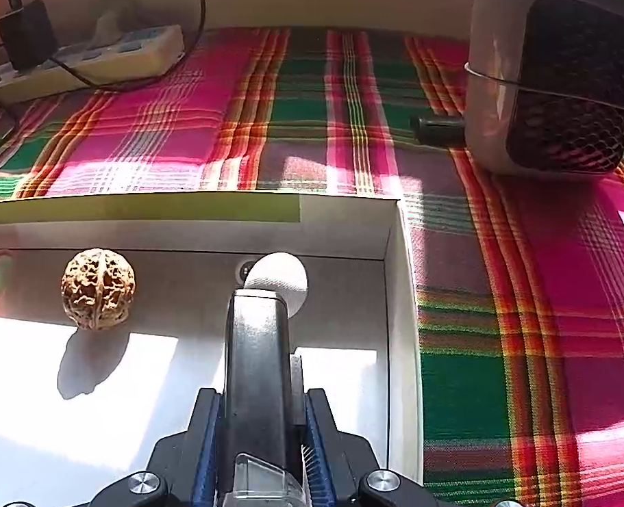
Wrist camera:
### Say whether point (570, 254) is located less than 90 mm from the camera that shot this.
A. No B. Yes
A

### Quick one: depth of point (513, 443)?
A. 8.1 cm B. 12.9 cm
B

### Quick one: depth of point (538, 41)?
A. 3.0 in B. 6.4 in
B

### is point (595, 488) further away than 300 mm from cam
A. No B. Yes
A

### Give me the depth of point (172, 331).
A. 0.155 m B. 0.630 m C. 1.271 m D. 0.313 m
A

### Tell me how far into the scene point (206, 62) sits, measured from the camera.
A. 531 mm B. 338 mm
B

